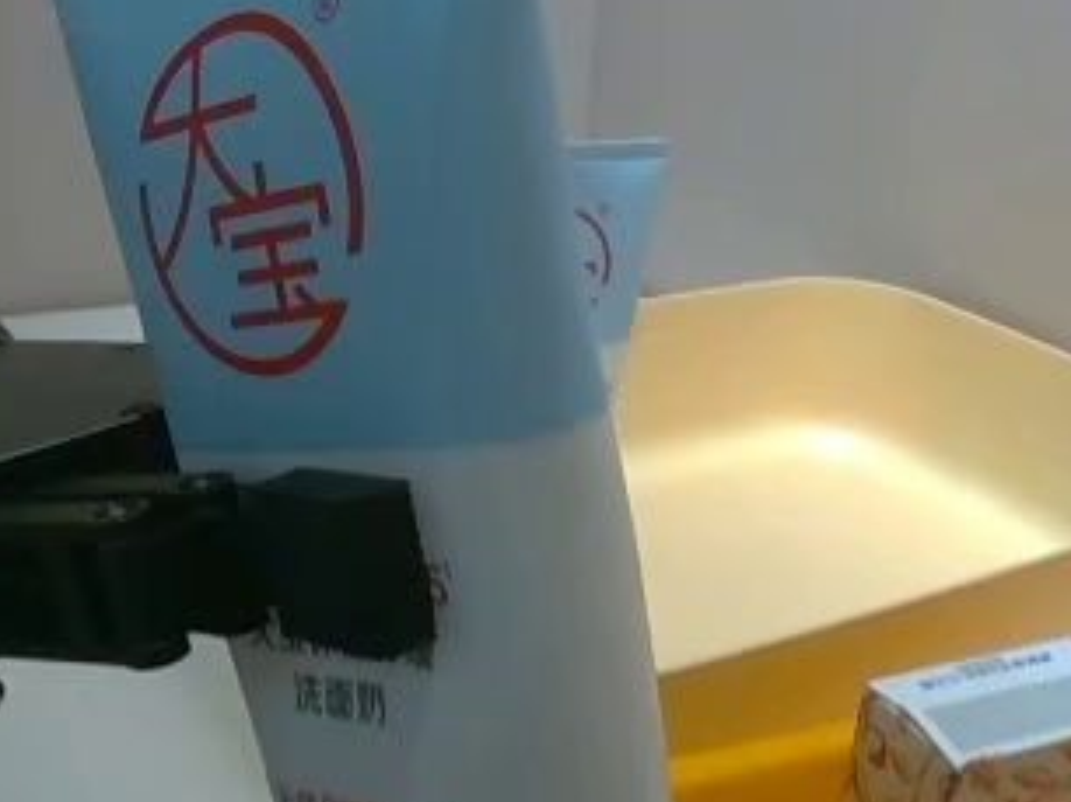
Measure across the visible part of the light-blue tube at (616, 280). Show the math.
True size: about 8.2 cm
Endpoints: (616, 141), (616, 386)
Size in pixels = 386 - 141 = 245 px
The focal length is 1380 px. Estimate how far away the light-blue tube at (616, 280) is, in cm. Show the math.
Distance = focal length * true size / size in pixels = 1380 * 8.2 / 245 = 46.2 cm
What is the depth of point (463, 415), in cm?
13.9
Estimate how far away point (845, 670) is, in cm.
39.1
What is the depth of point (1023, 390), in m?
0.588
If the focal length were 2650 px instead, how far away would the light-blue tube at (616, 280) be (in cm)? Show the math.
Distance = focal length * true size / size in pixels = 2650 * 8.2 / 245 = 88.7 cm
